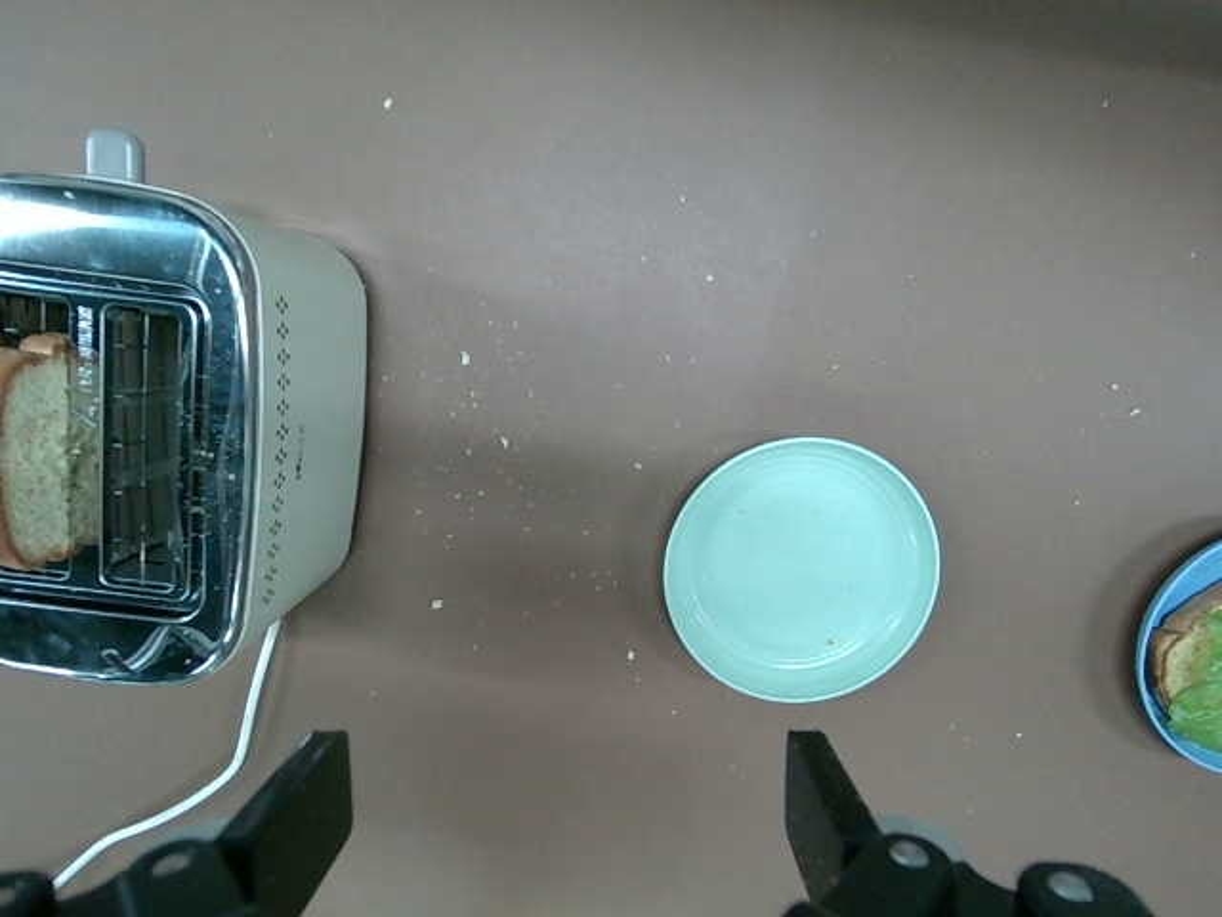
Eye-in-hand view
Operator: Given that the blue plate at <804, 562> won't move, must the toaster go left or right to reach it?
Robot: right
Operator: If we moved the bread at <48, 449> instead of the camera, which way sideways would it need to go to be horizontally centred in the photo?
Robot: right
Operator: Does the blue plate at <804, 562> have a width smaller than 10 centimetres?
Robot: nope
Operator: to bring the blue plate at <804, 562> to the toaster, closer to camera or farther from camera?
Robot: closer
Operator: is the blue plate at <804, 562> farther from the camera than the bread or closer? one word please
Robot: farther
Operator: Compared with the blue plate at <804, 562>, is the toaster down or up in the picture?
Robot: up
